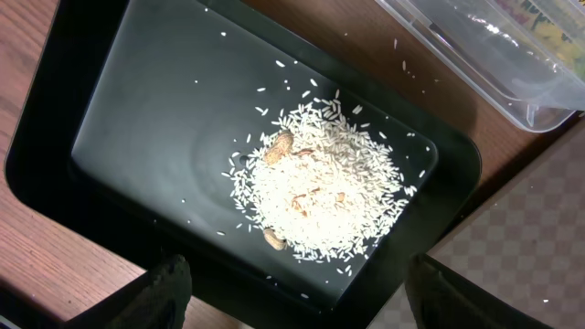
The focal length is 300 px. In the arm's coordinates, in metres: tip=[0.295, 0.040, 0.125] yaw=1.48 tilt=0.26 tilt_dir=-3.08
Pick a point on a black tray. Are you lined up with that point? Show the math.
Black tray: at (102, 199)
Where the gripper would land: (300, 177)
Gap right in the image ≈ -0.160 m
Gap up in the image ≈ -0.025 m
Image right, in the arm's axes = (cos(yaw), sin(yaw)) = (cos(1.48), sin(1.48)) = (0.091, 0.996)
Image up, in the arm's axes = (-sin(yaw), cos(yaw)) = (-0.996, 0.091)
Move = gap right × image right + gap up × image up = -0.160 × (0.091, 0.996) + (-0.025) × (-0.996, 0.091) = (0.010, -0.162) m
New position = tip + move = (0.295, 0.040) + (0.010, -0.162) = (0.305, -0.122) m
Length of the move = √(0.010² + (-0.162)²) = 0.162 m
Lined up (within 0.02 m)? 0.162 ≥ 0.02, so no
